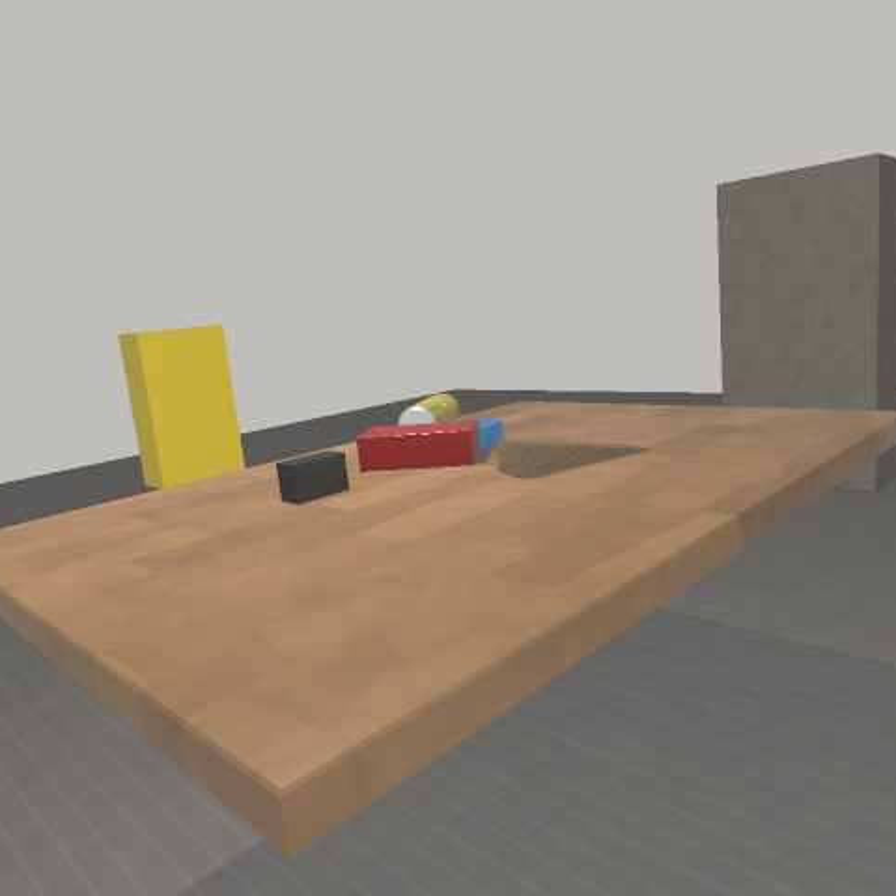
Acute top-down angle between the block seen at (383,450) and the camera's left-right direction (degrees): 10
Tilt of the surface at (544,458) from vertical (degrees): 0
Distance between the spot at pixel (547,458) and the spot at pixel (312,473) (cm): 23.8
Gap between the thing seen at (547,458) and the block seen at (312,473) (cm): 15.8
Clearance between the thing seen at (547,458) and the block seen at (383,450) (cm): 5.4
